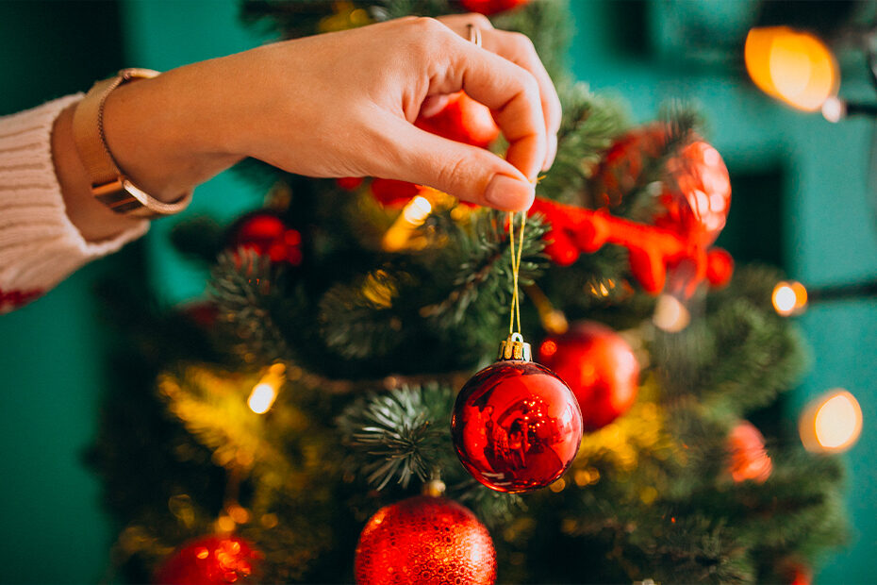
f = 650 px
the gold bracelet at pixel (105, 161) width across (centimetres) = 5.7
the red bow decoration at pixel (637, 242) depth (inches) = 12.7
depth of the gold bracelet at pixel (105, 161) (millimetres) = 311
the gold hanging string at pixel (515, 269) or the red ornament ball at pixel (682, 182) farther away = red ornament ball
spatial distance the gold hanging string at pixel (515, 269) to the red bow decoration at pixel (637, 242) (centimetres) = 8.6
